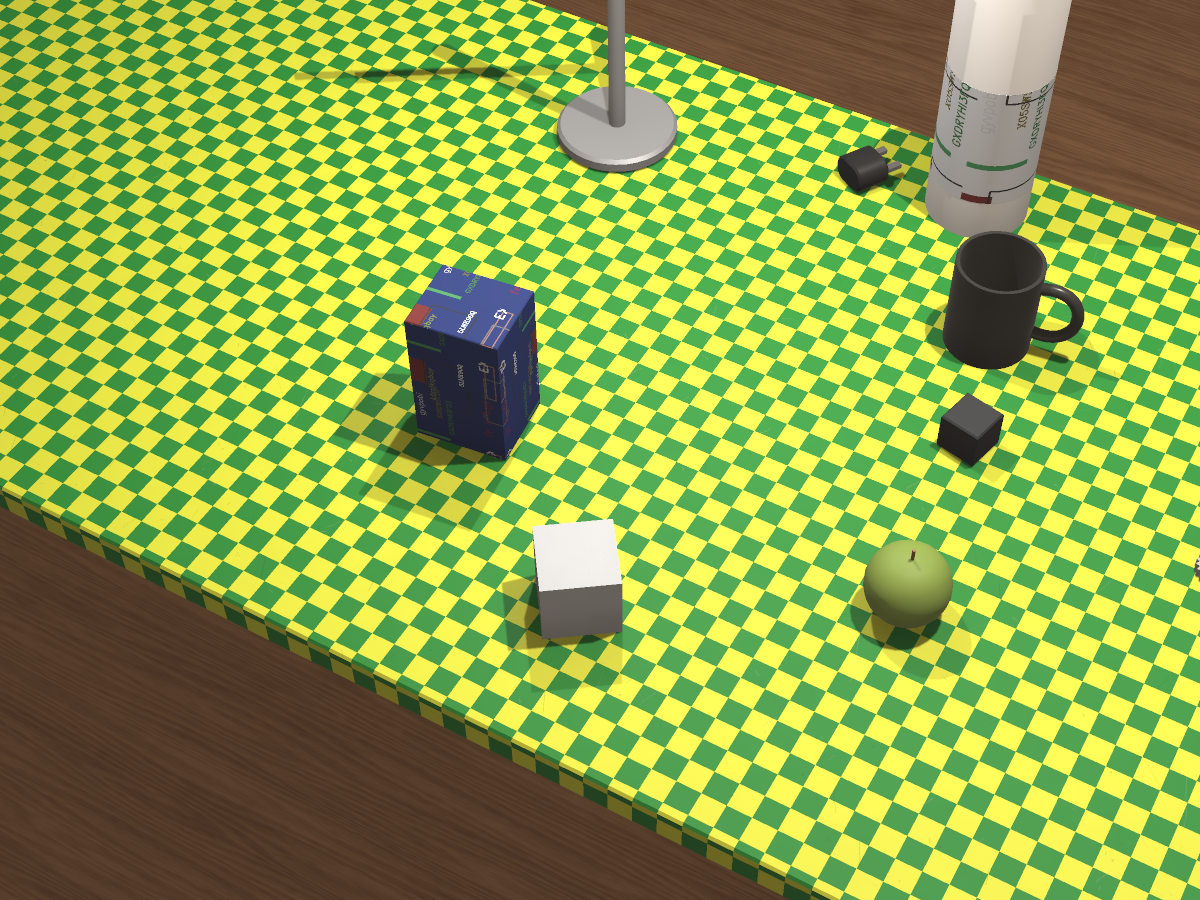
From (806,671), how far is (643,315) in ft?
1.206

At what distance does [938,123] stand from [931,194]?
0.233 ft

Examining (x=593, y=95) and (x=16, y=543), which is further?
(x=16, y=543)

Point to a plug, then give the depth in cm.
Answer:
[865, 167], 166.5 cm

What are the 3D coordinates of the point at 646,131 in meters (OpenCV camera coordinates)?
(0.041, -0.283, 1.716)

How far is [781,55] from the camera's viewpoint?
9.650 ft

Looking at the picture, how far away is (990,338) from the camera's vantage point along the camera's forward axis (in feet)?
4.977

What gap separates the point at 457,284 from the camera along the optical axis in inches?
56.53

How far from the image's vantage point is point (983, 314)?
1.500m

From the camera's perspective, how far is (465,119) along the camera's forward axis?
1.751 meters

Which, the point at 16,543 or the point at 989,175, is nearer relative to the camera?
the point at 989,175

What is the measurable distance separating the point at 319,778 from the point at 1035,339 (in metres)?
0.993

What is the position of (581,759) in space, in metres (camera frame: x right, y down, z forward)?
(-0.013, 0.211, 1.316)

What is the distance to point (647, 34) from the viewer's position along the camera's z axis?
2.979m

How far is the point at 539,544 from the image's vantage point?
1363 millimetres

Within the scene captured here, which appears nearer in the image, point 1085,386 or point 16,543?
point 1085,386

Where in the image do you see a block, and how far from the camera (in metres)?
[970,429], 1.458 metres

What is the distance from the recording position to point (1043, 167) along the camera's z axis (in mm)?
2769

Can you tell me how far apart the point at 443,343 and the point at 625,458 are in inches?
6.92
